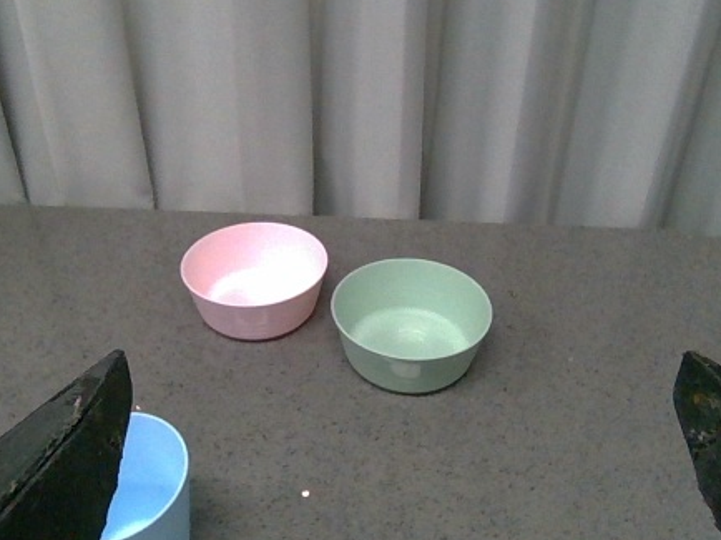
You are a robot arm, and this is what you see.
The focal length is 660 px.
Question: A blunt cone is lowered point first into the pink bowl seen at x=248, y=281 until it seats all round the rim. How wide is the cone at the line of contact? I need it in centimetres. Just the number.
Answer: 11.5

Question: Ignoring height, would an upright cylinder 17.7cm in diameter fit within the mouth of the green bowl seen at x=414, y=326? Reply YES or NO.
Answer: NO

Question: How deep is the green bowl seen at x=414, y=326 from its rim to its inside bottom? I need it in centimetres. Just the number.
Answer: 4.4

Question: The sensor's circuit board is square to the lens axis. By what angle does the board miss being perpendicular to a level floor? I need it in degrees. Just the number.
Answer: 34

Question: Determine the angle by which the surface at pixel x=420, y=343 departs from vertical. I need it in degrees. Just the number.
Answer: 82

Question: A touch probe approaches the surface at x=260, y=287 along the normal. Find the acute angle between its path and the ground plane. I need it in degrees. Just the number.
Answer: 74

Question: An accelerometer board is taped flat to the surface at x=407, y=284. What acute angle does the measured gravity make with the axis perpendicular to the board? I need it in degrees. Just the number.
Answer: 68

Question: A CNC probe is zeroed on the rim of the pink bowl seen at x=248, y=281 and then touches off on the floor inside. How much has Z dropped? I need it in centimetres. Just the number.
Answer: 4.6

